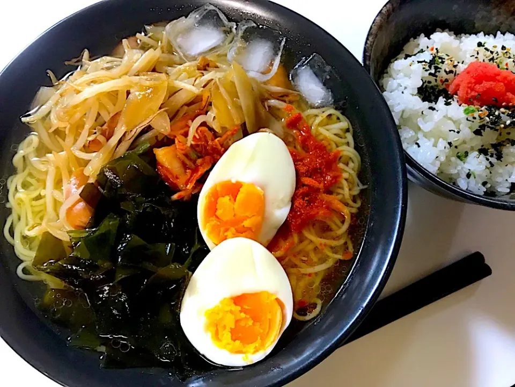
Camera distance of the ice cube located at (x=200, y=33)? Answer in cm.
35.6 centimeters
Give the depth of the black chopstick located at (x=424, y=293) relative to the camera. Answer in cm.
34.7 centimeters
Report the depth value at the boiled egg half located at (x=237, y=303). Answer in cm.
31.3 centimeters
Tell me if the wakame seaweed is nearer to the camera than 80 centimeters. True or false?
True
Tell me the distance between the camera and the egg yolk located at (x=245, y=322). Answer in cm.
31.1 centimeters
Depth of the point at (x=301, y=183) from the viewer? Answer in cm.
33.8 centimeters
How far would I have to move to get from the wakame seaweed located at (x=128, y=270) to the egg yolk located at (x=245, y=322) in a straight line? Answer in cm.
5.4 centimeters
